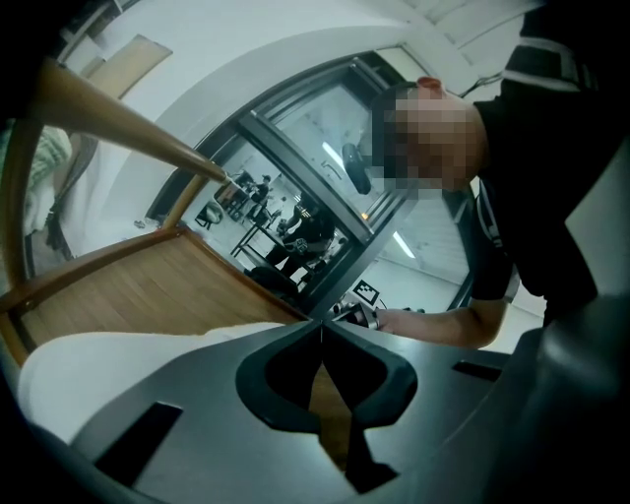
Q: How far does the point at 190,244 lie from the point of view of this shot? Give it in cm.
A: Maybe 21.8 cm.
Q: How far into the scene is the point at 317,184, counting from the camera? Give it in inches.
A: 24.7 in, roughly.
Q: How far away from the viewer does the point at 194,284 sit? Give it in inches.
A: The point at 194,284 sits about 7.1 in away.
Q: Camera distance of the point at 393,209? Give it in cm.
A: Approximately 74.7 cm.
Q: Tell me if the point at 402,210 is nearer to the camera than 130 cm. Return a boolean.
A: true
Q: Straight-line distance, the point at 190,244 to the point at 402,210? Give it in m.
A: Estimated: 0.884 m.
